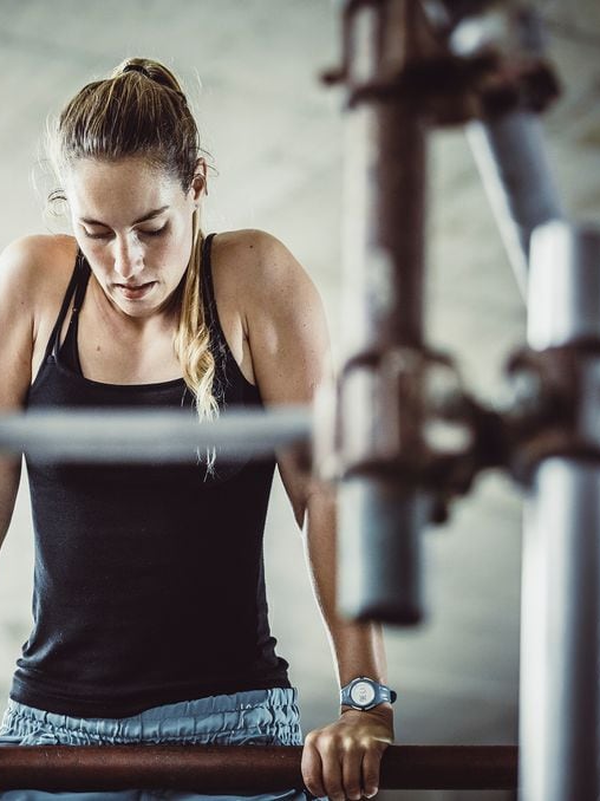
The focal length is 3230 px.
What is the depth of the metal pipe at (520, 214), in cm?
268.5
